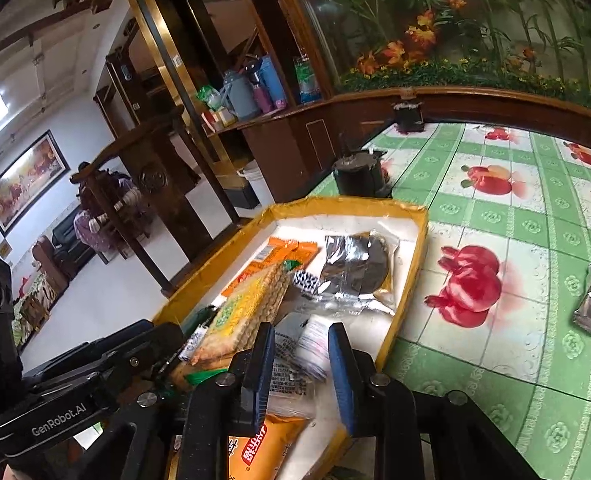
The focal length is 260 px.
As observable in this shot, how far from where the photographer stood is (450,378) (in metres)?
0.127

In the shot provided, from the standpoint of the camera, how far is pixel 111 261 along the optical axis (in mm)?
2744

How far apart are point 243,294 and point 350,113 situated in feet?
4.367

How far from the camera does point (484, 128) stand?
0.385 m

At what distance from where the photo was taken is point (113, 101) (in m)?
3.161

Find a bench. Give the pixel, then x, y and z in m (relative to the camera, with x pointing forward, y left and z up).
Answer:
(514, 233), at (0.190, -0.217, 0.013)

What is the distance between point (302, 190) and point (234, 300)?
0.793ft

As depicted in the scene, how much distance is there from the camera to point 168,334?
0.455ft

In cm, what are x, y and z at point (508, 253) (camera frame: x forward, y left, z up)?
(17.7, -19.3, -0.8)

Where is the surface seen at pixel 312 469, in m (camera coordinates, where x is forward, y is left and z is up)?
(0.080, -0.007, -0.100)

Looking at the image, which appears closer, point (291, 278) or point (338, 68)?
point (291, 278)

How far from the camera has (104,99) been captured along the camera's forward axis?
3113 millimetres

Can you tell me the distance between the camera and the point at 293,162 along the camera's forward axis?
59.94 inches

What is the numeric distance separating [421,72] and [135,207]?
3.206m

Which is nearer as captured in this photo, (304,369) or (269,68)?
(304,369)

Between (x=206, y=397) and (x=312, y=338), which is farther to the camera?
(x=312, y=338)

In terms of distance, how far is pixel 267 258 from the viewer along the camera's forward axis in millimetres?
268

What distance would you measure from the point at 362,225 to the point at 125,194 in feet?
10.604
